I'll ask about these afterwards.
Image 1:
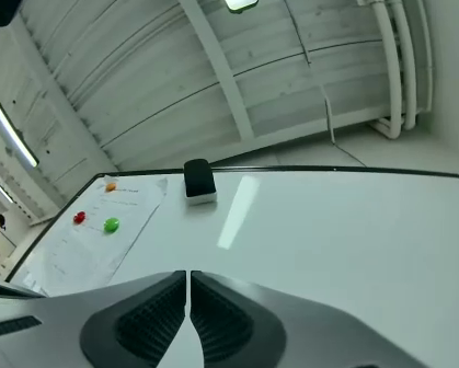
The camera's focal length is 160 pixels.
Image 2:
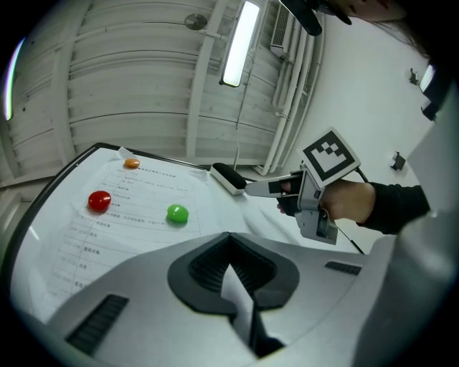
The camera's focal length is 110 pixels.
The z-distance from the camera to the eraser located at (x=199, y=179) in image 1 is 28.3 cm.
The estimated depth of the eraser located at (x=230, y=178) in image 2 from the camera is 27.0 cm.
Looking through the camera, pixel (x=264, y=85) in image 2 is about 124.0 cm away.
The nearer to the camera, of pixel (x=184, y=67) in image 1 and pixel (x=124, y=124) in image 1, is pixel (x=184, y=67) in image 1.
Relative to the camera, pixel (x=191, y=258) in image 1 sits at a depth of 19.9 cm.
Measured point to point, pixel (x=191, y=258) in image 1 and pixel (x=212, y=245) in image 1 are 3.4 cm apart.
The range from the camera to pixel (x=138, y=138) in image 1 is 152.8 cm.
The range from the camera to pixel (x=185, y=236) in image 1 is 22.7 cm.
